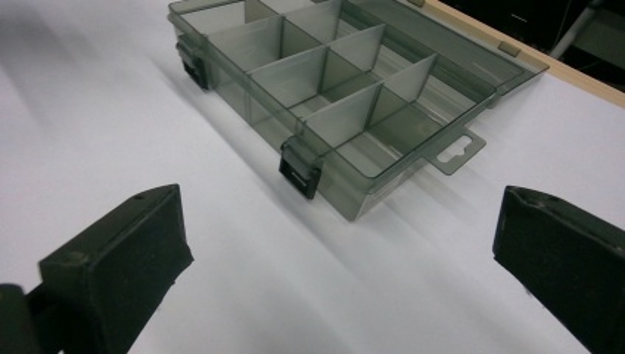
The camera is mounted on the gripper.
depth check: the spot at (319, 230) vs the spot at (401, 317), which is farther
the spot at (319, 230)

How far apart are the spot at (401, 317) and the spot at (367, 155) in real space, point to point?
0.101 m

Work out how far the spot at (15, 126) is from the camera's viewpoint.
0.193 m

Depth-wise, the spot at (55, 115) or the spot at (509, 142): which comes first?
the spot at (55, 115)

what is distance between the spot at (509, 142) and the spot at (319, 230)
0.168 m

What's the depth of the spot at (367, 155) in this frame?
0.211 m

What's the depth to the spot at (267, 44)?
0.242 m

